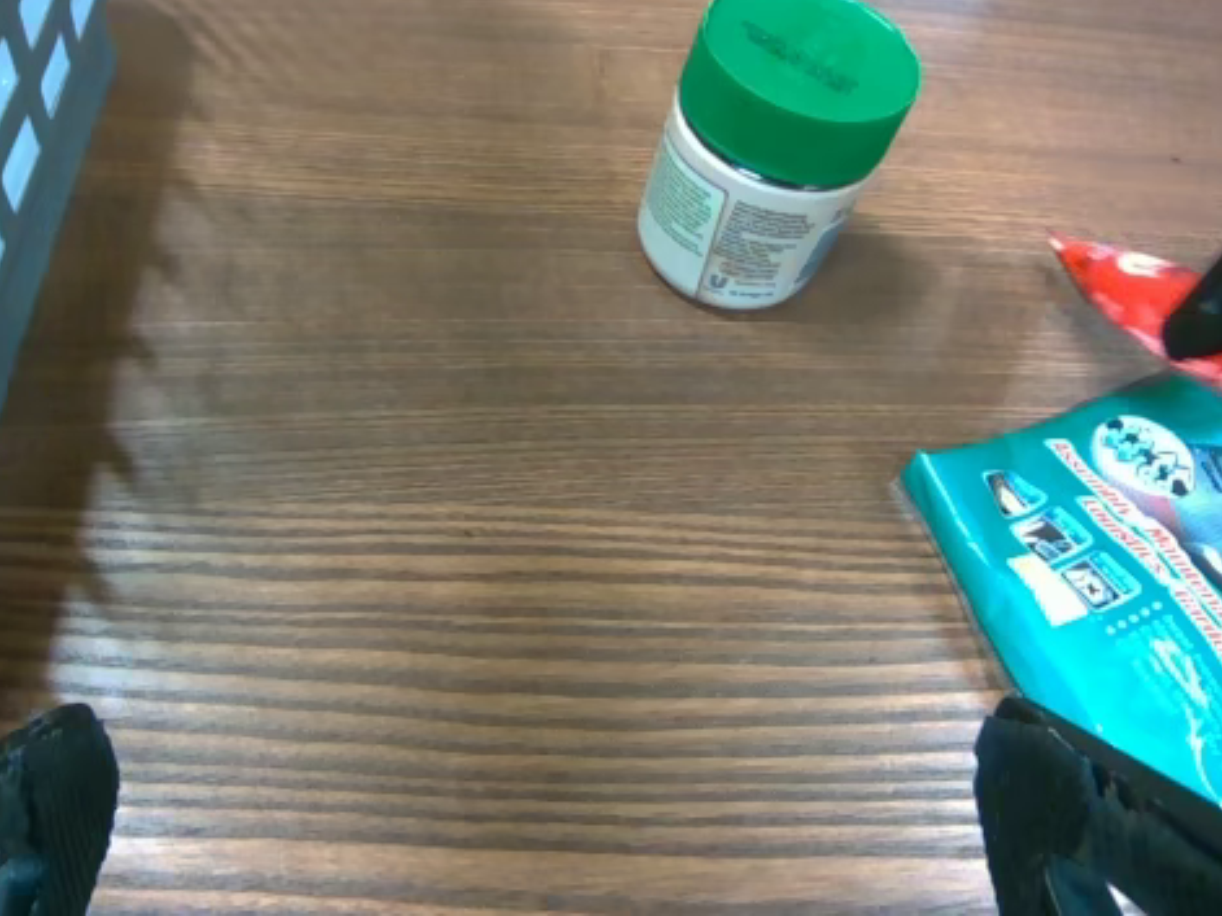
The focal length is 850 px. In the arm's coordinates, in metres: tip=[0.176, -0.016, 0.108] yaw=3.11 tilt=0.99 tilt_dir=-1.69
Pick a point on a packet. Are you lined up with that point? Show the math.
Packet: pixel (1155, 528)
Spot straight below the gripper: (480, 847)
Error right in the image: about 0.200 m
Error up in the image: about 0.088 m
Image right, in the arm's axes = (cos(yaw), sin(yaw)) = (cos(3.11), sin(3.11)) = (-1.000, 0.032)
Image up, in the arm's axes = (-sin(yaw), cos(yaw)) = (-0.032, -1.000)
Move = error right * image right + error up * image up = 0.200 * (-1.000, 0.032) + 0.088 * (-0.032, -1.000) = (-0.203, -0.082) m
New position = tip + move = (0.176, -0.016) + (-0.203, -0.082) = (-0.027, -0.098) m
Distance to move = sqrt((-0.203)^2 + (-0.082)^2) = 0.219 m
Lined up (within 0.02 m)? 0.219 >= 0.02, so no
